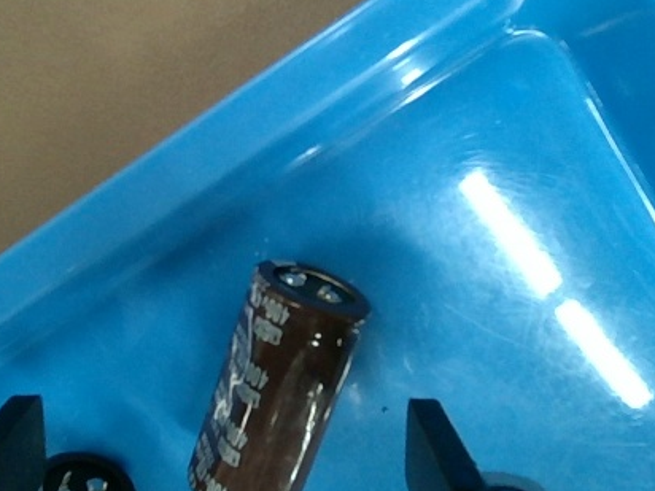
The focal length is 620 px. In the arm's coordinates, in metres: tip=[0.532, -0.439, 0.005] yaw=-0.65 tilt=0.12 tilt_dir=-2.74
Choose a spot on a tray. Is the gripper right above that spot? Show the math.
Tray: at (228, 153)
Where the gripper would land: (225, 431)
Error right in the image: about 0.005 m
Error up in the image: about 0.077 m
Image right, in the arm's axes = (cos(yaw), sin(yaw)) = (cos(-0.65), sin(-0.65)) = (0.796, -0.605)
Image up, in the arm's axes = (-sin(yaw), cos(yaw)) = (0.605, 0.796)
Move = error right * image right + error up * image up = 0.005 * (0.796, -0.605) + 0.077 * (0.605, 0.796) = (0.051, 0.058) m
New position = tip + move = (0.532, -0.439) + (0.051, 0.058) = (0.583, -0.381) m
Distance to move = sqrt(0.051^2 + 0.058^2) = 0.077 m
Lined up (within 0.02 m)? 0.077 >= 0.02, so no
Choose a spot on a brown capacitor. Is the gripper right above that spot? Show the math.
Brown capacitor: at (279, 396)
Where the gripper would land: (225, 431)
Error right in the image: about 0.015 m
Error up in the image: about 0.021 m
Image right, in the arm's axes = (cos(yaw), sin(yaw)) = (cos(-0.65), sin(-0.65)) = (0.796, -0.605)
Image up, in the arm's axes = (-sin(yaw), cos(yaw)) = (0.605, 0.796)
Move = error right * image right + error up * image up = 0.015 * (0.796, -0.605) + 0.021 * (0.605, 0.796) = (0.025, 0.008) m
New position = tip + move = (0.532, -0.439) + (0.025, 0.008) = (0.557, -0.431) m
Distance to move = sqrt(0.025^2 + 0.008^2) = 0.026 m
Lined up (within 0.02 m)? 0.026 >= 0.02, so no
